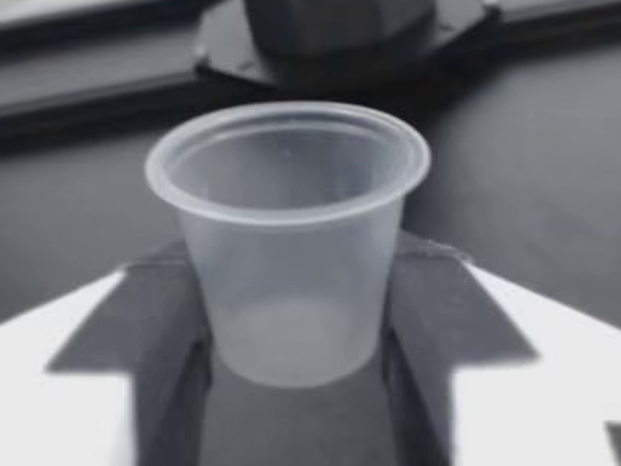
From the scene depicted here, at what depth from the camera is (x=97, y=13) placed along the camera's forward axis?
73.2 centimetres

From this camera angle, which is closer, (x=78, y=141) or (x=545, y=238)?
(x=545, y=238)

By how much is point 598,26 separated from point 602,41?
1.8cm

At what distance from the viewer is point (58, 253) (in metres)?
0.478

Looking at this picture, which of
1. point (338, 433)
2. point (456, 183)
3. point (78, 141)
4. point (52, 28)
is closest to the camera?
point (338, 433)

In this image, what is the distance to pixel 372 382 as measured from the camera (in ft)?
1.171

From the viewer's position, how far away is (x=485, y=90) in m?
0.523

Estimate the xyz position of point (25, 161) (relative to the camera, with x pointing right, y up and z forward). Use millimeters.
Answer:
(-177, 45, 572)

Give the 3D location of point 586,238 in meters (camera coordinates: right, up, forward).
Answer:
(0.119, -0.002, 0.398)

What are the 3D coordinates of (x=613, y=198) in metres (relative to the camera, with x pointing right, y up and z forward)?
(0.136, 0.015, 0.417)

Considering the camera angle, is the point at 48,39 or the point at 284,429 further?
the point at 48,39

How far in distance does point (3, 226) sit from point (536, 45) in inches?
12.89

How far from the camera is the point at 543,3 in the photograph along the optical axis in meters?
0.567

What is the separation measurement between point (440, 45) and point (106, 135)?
21.4 centimetres

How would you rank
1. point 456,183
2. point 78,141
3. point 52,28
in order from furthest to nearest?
point 52,28 → point 78,141 → point 456,183

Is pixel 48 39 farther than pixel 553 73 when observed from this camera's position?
Yes

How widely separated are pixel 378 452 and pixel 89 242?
218 mm

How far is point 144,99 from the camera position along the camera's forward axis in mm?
591

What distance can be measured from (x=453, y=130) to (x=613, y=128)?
0.081 metres

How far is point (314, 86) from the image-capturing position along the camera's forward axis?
53.6cm

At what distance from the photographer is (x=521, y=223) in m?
0.417

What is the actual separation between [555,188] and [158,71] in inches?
12.54

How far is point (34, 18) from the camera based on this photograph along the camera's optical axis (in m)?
0.747
